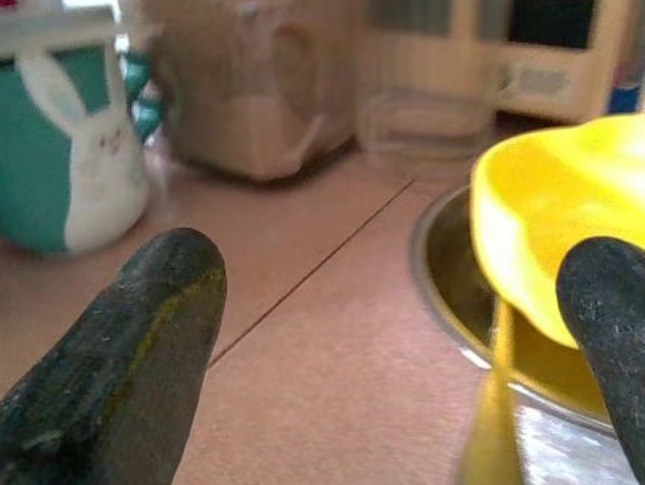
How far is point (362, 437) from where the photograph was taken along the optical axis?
17.6cm

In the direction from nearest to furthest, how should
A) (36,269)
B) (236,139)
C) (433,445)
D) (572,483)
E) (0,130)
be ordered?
(572,483)
(433,445)
(0,130)
(36,269)
(236,139)

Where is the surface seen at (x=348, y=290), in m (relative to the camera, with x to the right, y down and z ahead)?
(0.012, 0.022, 0.241)

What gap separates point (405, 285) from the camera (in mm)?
238

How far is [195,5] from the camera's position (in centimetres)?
26.3

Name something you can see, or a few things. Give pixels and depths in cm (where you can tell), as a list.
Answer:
- yellow spoon handle (488,439)
- teal rabbit cup (54,134): 23.6 cm

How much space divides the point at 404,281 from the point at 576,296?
15.1 centimetres

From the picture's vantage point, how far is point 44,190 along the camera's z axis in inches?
9.64

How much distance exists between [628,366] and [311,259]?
194 millimetres

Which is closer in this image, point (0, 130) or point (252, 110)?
point (0, 130)

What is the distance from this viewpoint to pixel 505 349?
0.156m

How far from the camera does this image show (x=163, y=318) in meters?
0.074

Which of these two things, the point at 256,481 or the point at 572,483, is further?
the point at 256,481

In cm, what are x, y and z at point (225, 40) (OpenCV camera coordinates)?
(-4.7, -10.0, 26.5)

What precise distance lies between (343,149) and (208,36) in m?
0.113

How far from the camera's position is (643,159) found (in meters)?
0.223

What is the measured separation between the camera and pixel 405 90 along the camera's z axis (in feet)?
1.023

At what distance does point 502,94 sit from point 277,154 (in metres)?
0.154
